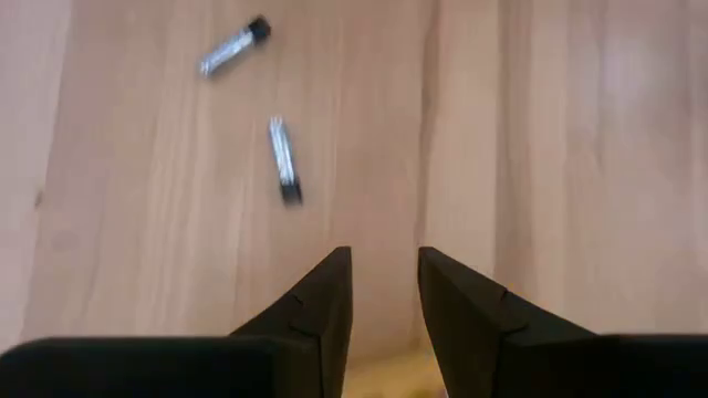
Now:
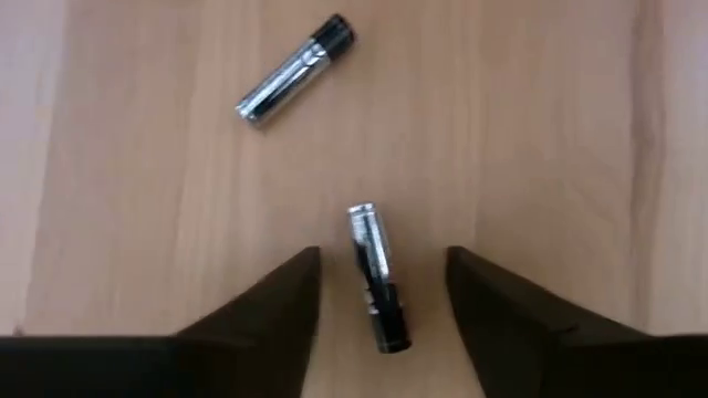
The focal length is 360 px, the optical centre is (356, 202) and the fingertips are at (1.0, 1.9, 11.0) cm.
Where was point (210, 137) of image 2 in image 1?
[179, 83]
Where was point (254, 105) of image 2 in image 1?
[209, 65]
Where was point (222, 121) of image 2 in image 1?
[187, 73]
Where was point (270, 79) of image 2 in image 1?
[219, 50]
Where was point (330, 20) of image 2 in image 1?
[256, 18]
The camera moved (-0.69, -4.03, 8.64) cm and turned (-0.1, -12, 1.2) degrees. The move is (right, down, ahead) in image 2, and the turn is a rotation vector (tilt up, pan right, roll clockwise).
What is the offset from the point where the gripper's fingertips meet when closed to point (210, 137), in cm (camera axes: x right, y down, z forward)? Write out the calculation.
Same point in image 1: (179, 83)
Lens distortion: small
Corrected for the turn = (179, 83) rotated by (0.1, 12, -1.2) degrees = (263, 94)
Shift in x = 263 - 210 = 53 px
Pixels from centre = 263 - 356 = -93 px
Depth = (focal length * move right - pixels from centre * move ahead) / shift = (360 * (-0.69) - (-93) * 8.64) / 53 = (-248.4 - (-803.52)) / 53 = 555.12 / 53 = 10.5 cm
Right of the camera = (x - centre x) * depth / focal length = (210 - 356) * 10.5 / 360 = -4.3 cm
Down from the camera = (y - centre y) * depth / focal length = (137 - 202) * 10.5 / 360 = -1.9 cm
From the fingertips = (right, down, depth) - fingertips = (-4.3, -1.9, 10.5) - (1.0, 1.9, 11.0) = (-5.3, -3.8, -0.5) cm
Between the fingers? no
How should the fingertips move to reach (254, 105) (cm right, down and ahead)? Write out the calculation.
Same point in image 1: (209, 65)
Lens distortion: small
Corrected for the turn = (209, 65) rotated by (0.1, 12, -1.2) degrees = (288, 75)
Shift in x = 288 - 254 = 34 px
Pixels from centre = 288 - 356 = -68 px
Depth = (focal length * move right - pixels from centre * move ahead) / shift = (360 * (-0.69) - (-68) * 8.64) / 34 = (-248.4 - (-587.52)) / 34 = 339.12 / 34 = 10.0 cm
Right of the camera = (x - centre x) * depth / focal length = (254 - 356) * 10.0 / 360 = -2.8 cm
Down from the camera = (y - centre y) * depth / focal length = (105 - 202) * 10.0 / 360 = -2.7 cm
From the fingertips = (right, down, depth) - fingertips = (-2.8, -2.7, 10.0) - (1.0, 1.9, 11.0) = (-3.8, -4.6, -1.0) cm
Between the fingers? no
